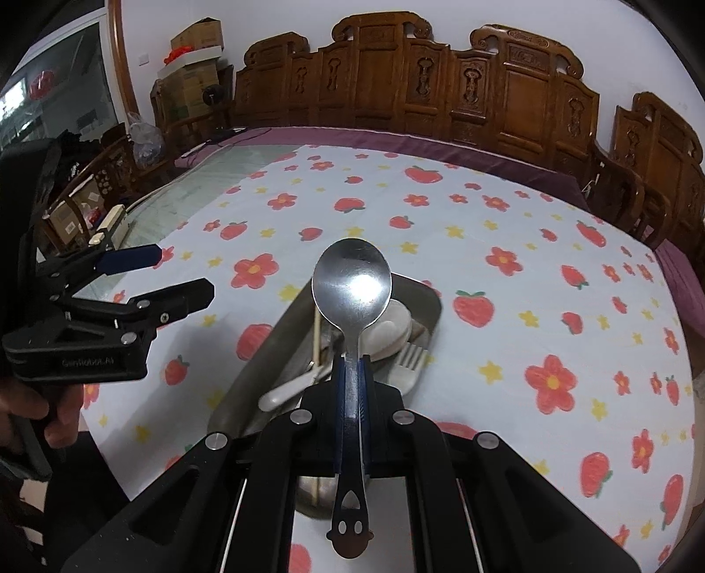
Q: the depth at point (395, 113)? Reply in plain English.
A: In camera coordinates, point (395, 113) has a depth of 1.060 metres.
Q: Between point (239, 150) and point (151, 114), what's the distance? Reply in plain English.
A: Going straight from point (239, 150) to point (151, 114) covers 1.491 metres.
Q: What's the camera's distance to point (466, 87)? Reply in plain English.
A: Point (466, 87) is at a depth of 0.840 metres.
